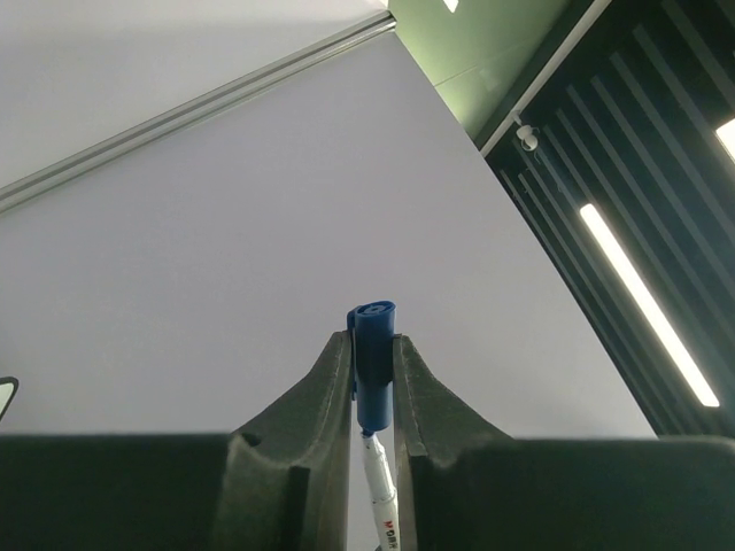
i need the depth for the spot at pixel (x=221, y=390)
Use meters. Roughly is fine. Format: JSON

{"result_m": 0.8}

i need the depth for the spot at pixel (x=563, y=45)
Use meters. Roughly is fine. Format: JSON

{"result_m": 2.0}

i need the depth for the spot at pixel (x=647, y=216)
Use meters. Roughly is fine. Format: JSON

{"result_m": 2.4}

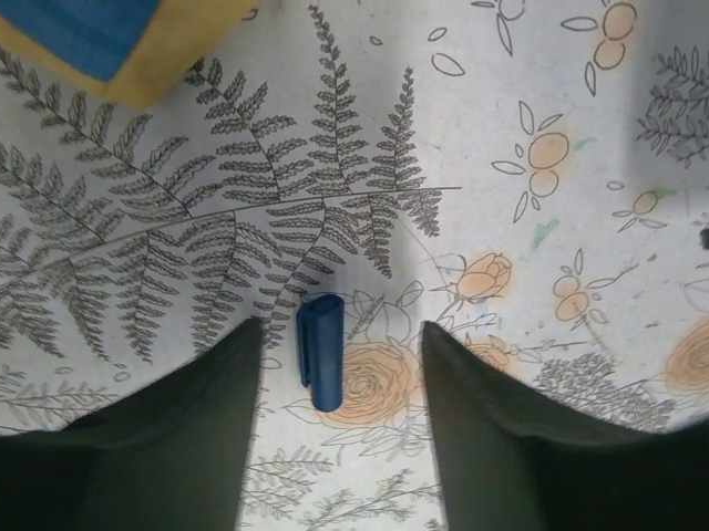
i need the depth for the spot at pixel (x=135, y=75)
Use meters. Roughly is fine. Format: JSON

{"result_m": 0.1}

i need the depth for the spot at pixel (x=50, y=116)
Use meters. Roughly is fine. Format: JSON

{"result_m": 0.1}

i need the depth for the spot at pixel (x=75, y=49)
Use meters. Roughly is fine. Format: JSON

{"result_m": 0.1}

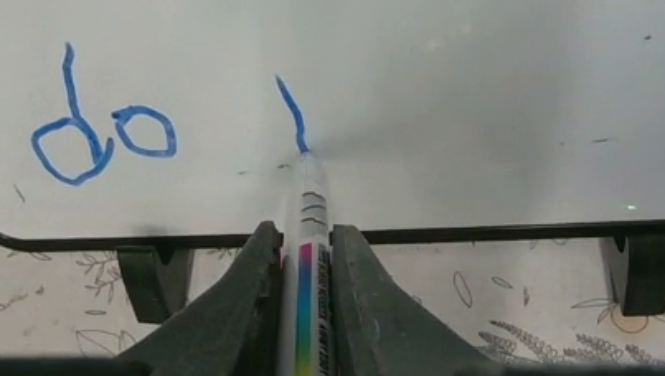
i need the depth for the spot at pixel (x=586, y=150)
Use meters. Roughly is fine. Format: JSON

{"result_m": 0.2}

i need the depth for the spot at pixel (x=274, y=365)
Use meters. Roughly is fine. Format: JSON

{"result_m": 0.1}

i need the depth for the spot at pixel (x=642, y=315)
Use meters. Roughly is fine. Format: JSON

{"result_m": 0.2}

